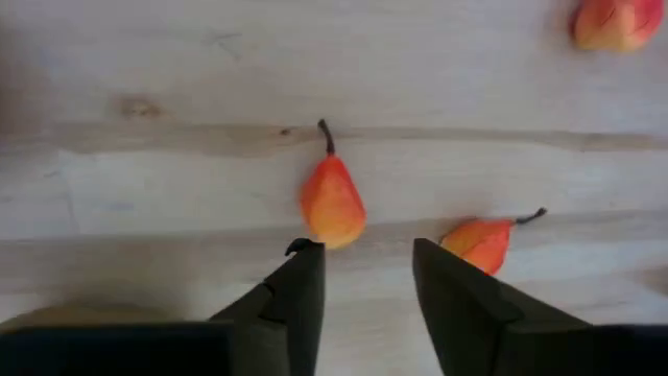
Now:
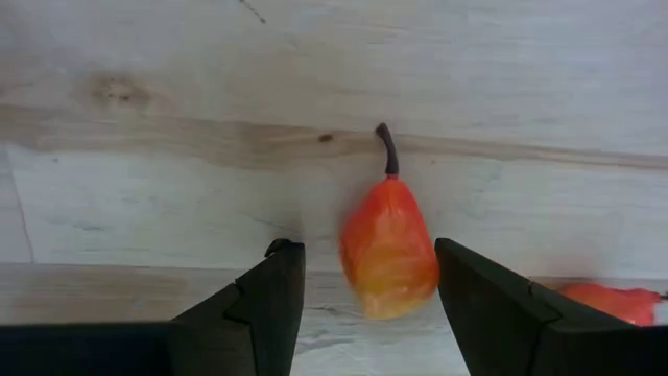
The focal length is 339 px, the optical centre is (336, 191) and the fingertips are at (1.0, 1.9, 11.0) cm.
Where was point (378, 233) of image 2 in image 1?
[323, 189]
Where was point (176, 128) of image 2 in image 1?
[181, 132]
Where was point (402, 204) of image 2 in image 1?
[338, 172]
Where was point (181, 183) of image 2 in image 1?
[187, 171]
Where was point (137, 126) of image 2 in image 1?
[153, 132]
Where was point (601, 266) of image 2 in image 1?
[482, 207]
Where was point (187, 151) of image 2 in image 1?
[190, 148]
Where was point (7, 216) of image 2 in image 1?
[59, 202]
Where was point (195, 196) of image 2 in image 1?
[197, 180]
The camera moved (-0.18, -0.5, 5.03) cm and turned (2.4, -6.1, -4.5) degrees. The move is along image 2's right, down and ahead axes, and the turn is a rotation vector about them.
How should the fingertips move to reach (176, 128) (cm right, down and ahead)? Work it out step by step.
In image 1: (181, 132)
Lens distortion: small
Without the rotation = (181, 132) rotated by (-2.4, 6.1, 4.5) degrees = (228, 139)
Shift in x = 228 − 176 = 52 px
Pixels from centre = 228 − 336 = -108 px
Depth = (focal length × move right − pixels from centre × move ahead) ÷ shift = (339 × (-0.18) − (-108) × 5.03) ÷ 52 = (-61.02 − (-543.24)) ÷ 52 = 482.22 ÷ 52 = 9.3 cm
Right of the camera = (x − centre x) × depth ÷ focal length = (176 − 336) × 9.3 ÷ 339 = -4.4 cm
Down from the camera = (y − centre y) × depth ÷ focal length = (128 − 191) × 9.3 ÷ 339 = -1.7 cm
Offset = (right, down, depth) − fingertips = (-4.4, -1.7, 9.3) − (1.0, 1.9, 11.0) = (-5.4, -3.6, -1.7) cm
Would the fingertips close on that exact spot? no
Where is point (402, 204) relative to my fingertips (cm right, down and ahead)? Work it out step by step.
In image 1: (338, 172)
Lens distortion: small
Without the rotation = (338, 172) rotated by (-2.4, 6.1, 4.5) degrees = (375, 188)
Shift in x = 375 − 402 = -27 px
Pixels from centre = 375 − 336 = 39 px
Depth = (focal length × move right − pixels from centre × move ahead) ÷ shift = (339 × (-0.18) − 39 × 5.03) ÷ (-27) = (-61.02 − 196.17) ÷ (-27) = -257.19 ÷ (-27) = 9.5 cm
Right of the camera = (x − centre x) × depth ÷ focal length = (402 − 336) × 9.5 ÷ 339 = 1.8 cm
Down from the camera = (y − centre y) × depth ÷ focal length = (204 − 191) × 9.5 ÷ 339 = 0.4 cm
Offset = (right, down, depth) − fingertips = (1.8, 0.4, 9.5) − (1.0, 1.9, 11.0) = (0.8, -1.5, -1.5) cm
Would the fingertips close on that exact spot? no
